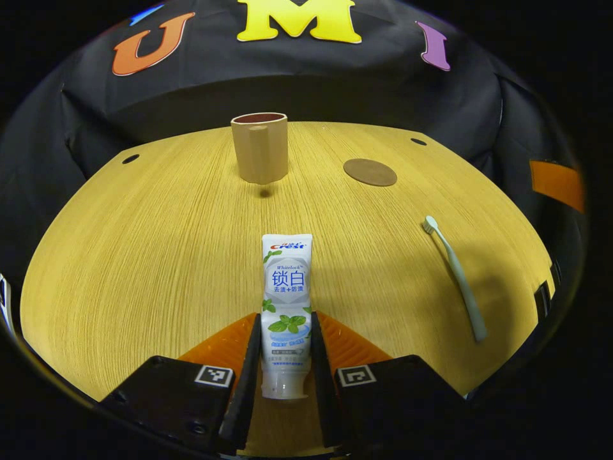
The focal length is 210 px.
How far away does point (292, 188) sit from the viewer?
264 mm

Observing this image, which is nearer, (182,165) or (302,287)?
(302,287)

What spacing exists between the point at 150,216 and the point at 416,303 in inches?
12.92

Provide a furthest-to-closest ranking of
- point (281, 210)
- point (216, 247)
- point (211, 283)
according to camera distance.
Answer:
1. point (281, 210)
2. point (216, 247)
3. point (211, 283)

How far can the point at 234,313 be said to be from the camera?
0.472 feet

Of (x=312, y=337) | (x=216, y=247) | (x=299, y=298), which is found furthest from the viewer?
(x=216, y=247)

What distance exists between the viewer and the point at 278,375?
92 mm

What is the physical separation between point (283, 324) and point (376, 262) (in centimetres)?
11.4

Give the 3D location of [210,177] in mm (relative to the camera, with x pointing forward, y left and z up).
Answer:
(282, 146, 94)

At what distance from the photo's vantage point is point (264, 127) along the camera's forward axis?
203mm

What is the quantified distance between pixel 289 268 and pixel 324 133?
0.42 meters

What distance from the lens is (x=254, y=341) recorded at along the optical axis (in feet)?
0.32

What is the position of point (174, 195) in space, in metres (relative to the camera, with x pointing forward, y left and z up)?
(0.245, 0.187, 0.058)

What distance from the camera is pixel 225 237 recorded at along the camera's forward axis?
19.8 cm

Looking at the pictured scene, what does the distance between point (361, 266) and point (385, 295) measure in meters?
0.04

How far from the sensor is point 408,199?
0.27 meters

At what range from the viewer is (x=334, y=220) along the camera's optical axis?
0.736 ft

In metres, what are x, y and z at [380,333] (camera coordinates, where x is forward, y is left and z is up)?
(0.139, -0.062, -0.093)

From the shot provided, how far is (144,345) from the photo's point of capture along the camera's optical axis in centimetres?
10.4

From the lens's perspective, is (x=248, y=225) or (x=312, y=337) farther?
(x=248, y=225)

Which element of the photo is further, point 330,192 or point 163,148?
point 163,148

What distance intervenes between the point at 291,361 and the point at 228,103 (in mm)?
625

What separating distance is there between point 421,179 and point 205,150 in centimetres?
42.5
